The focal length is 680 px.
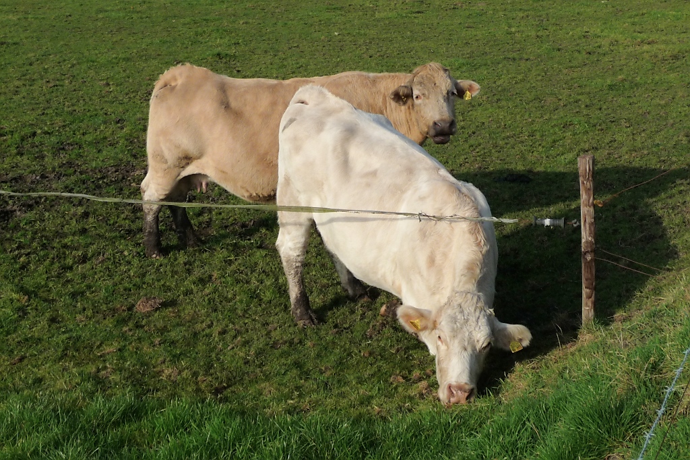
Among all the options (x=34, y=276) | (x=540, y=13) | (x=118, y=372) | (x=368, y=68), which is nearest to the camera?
(x=118, y=372)

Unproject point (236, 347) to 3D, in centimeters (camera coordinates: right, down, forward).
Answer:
(-110, 119, 688)

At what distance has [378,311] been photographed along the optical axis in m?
7.49

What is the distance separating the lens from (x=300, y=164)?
7.06 m

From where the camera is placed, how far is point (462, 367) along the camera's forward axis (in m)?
5.08

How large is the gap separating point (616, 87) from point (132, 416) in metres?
13.9

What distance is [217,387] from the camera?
240 inches

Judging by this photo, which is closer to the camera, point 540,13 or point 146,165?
point 146,165

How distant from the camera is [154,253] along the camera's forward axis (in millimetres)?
9039

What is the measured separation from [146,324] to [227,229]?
106 inches

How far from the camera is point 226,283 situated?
831cm

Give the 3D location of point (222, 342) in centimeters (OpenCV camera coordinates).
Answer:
(-125, 116, 697)

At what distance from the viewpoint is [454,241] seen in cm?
555

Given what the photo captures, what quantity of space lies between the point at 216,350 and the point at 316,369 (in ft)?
3.67

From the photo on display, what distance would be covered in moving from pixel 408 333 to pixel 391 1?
22.7 m

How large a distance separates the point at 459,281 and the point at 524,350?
1.21m

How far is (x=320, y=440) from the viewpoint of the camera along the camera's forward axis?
15.2ft

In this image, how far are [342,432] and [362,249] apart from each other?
6.73 feet

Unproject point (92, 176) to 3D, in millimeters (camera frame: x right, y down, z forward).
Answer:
(-4301, -913, 11602)

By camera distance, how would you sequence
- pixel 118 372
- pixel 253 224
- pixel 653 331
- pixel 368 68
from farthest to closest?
pixel 368 68 → pixel 253 224 → pixel 118 372 → pixel 653 331

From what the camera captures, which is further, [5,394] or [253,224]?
[253,224]

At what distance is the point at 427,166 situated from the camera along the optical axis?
626cm

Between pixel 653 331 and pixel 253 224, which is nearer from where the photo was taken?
pixel 653 331
